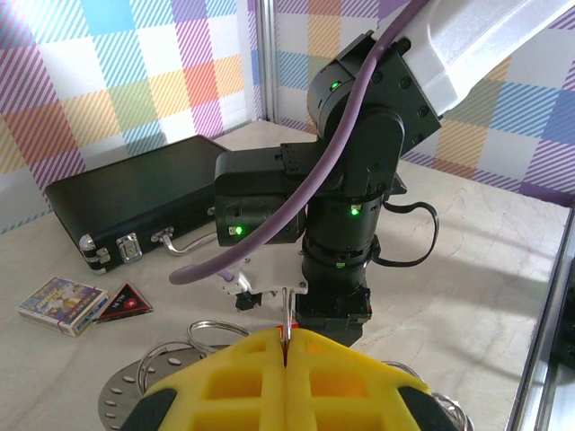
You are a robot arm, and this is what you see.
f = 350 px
Input: in the photo, does the black case at (x=136, y=192) have to go down or up to get to the small printed card?
Output: Down.
Input: Robot gripper fingers open to 20 centimeters: is the small printed card narrow enough to fit between them? True or false?
Output: True.
Input: Judging by the image, which way, down or up, should the dark red triangular tag go to reach the black case at (x=136, y=192)?
Output: Up.
